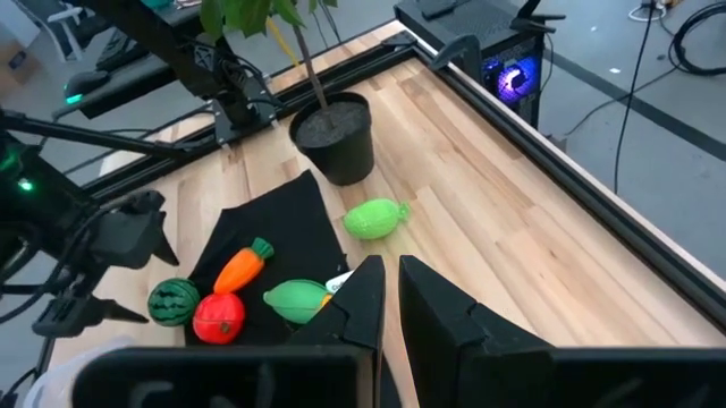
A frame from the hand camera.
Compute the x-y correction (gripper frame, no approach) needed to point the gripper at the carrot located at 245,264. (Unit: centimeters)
15.7 cm to the left and 18.2 cm down
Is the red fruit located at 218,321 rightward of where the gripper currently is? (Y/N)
N
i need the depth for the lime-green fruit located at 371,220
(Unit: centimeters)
45.7 cm
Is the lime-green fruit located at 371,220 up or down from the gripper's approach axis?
down
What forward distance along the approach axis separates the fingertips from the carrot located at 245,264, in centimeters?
32.6 cm
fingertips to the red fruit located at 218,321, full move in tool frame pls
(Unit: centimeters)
17.1 cm to the left, 21.5 cm down and 25.3 cm forward
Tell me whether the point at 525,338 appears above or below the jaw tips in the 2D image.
below
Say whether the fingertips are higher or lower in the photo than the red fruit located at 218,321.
higher
